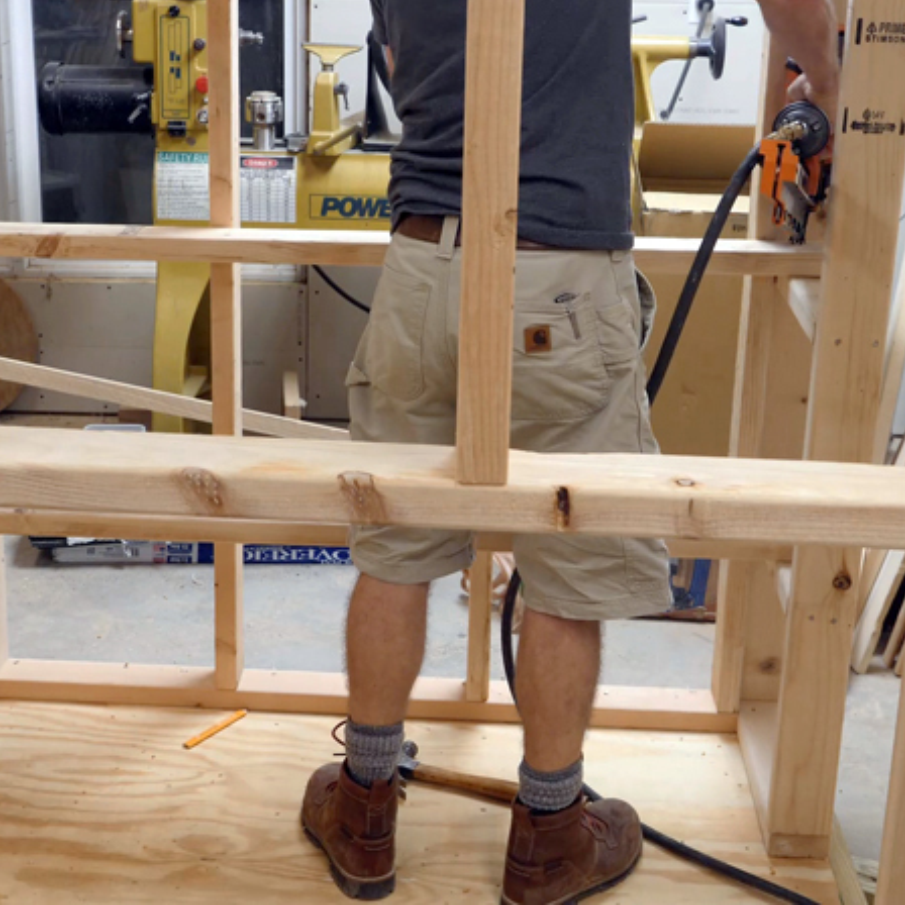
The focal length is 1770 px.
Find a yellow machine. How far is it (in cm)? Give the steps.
Location: (271, 160)
Opposite edges: (53, 130), (720, 69)
Span in the image = sqrt((720 - 53)**2 + (130 - 69)**2) = 670 px
Physical span ~ 169.9 cm
Depth = focal length * physical span / span in the image = 1770 * 169.9 / 670 = 448.8 cm
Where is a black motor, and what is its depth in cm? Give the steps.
Location: (95, 99)
Opposite edges: (41, 99), (148, 99)
Span in the image = 148 - 41 = 107 px
Physical span ~ 28.6 cm
Depth = focal length * physical span / span in the image = 1770 * 28.6 / 107 = 473.1 cm
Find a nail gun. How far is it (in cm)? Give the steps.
Location: (796, 164)
Opposite edges: (792, 243), (796, 63)
Span in the image = sqrt((796 - 792)**2 + (243 - 63)**2) = 180 px
Physical span ~ 25.9 cm
Depth = focal length * physical span / span in the image = 1770 * 25.9 / 180 = 254.7 cm
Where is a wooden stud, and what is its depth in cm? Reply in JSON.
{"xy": [322, 247], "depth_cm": 270.3}
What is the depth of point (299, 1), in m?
5.13
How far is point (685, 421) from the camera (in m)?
4.46
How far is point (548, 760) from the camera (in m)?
2.53
